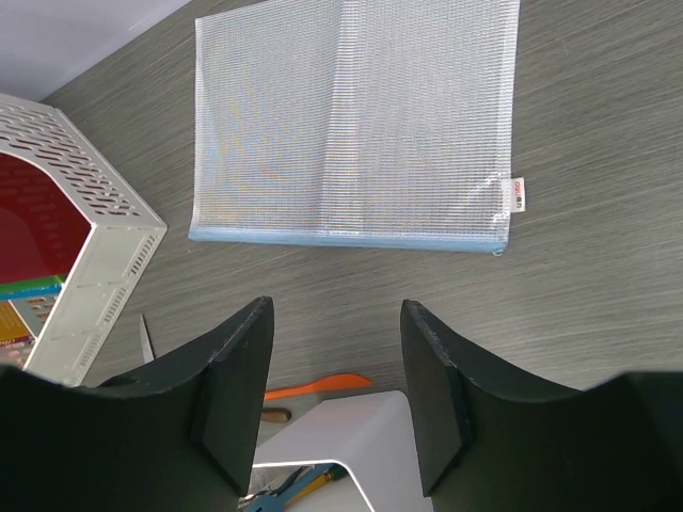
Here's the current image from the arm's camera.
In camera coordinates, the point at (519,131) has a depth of 32.2 centimeters.
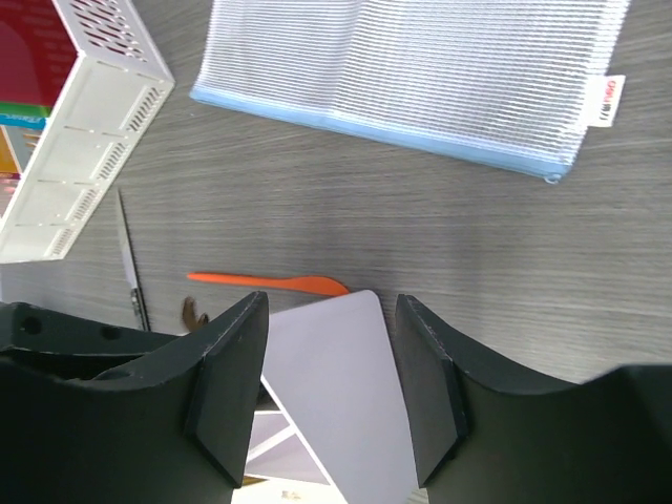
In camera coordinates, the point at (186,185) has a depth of 41.2 centimeters.
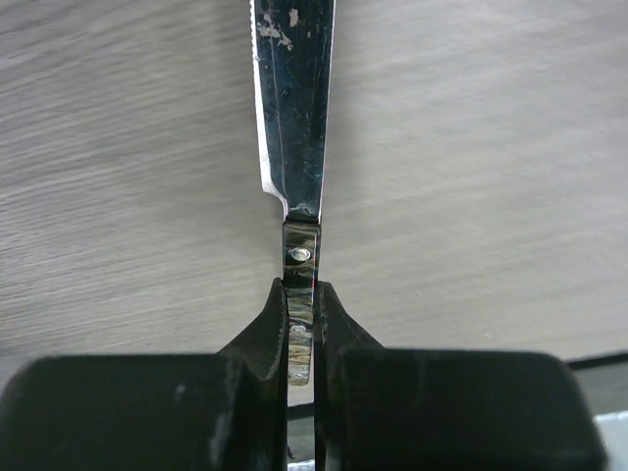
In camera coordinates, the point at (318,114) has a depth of 9.9 centimeters.
